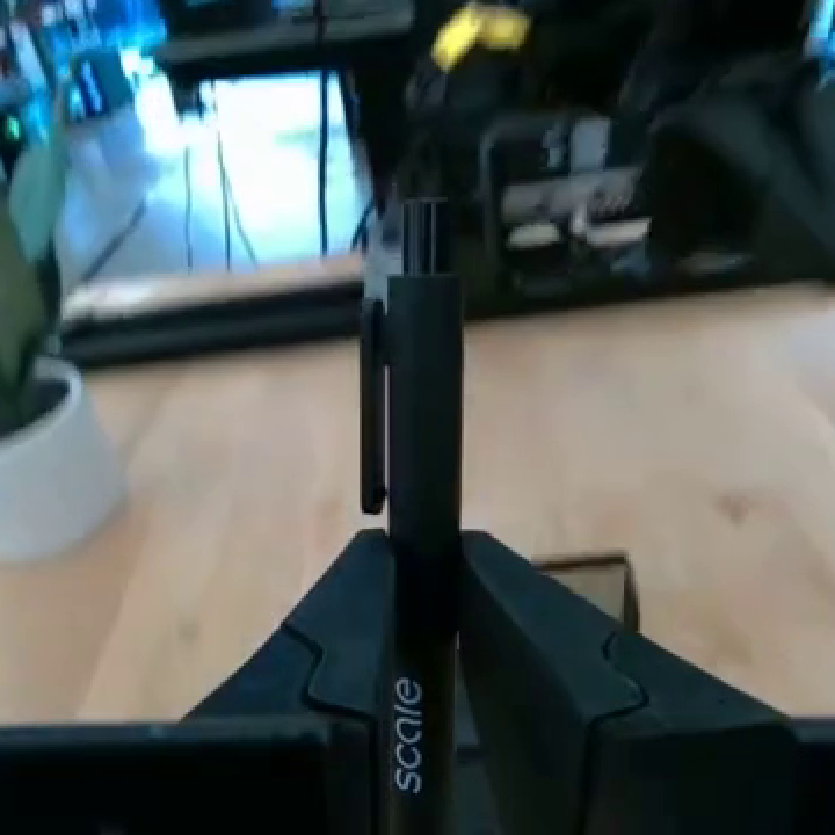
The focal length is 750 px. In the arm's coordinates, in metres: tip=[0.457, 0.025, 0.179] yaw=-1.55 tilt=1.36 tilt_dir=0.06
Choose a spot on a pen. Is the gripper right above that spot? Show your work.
Pen: at (411, 502)
Where the gripper would land: (421, 556)
Error right in the image ≈ 0.000 m
Error up in the image ≈ -0.005 m (measured parallel to the ground, though from here the point appears above the landing spot)
Image right, in the arm's axes = (cos(yaw), sin(yaw)) = (cos(-1.55), sin(-1.55)) = (0.021, -1.000)
Image up, in the arm's axes = (-sin(yaw), cos(yaw)) = (1.000, 0.021)
Move = error right * image right + error up * image up = 0.000 * (0.021, -1.000) + (-0.005) * (1.000, 0.021) = (-0.005, 0.000) m
New position = tip + move = (0.457, 0.025) + (-0.005, 0.000) = (0.452, 0.025) m
Distance to move = sqrt((-0.005)^2 + 0.000^2) = 0.005 m
Lined up (within 0.02 m)? 0.005 < 0.02, so yes
